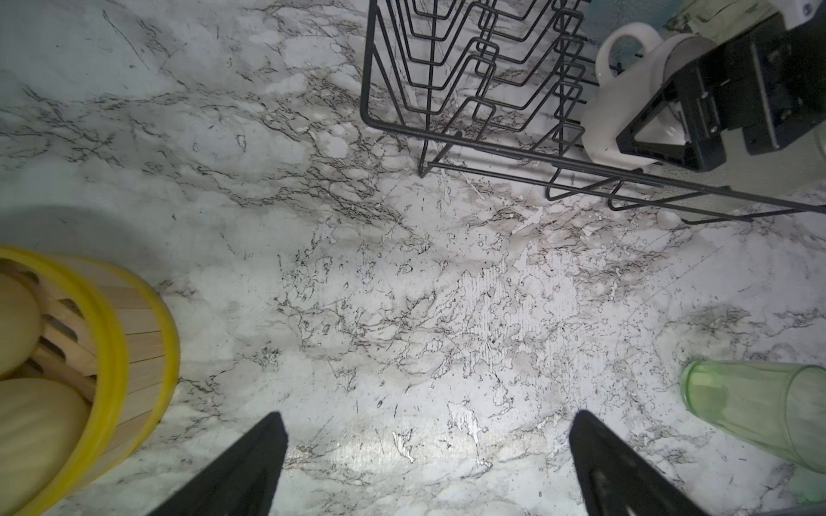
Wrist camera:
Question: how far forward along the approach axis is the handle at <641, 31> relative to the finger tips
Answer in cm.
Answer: 23.3cm

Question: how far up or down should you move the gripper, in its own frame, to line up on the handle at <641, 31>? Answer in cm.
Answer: 14.1cm up

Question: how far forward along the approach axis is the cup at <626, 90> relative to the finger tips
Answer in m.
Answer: 0.222m

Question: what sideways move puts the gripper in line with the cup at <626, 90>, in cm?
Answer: 17.6cm to the right

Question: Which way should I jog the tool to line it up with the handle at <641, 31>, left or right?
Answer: right

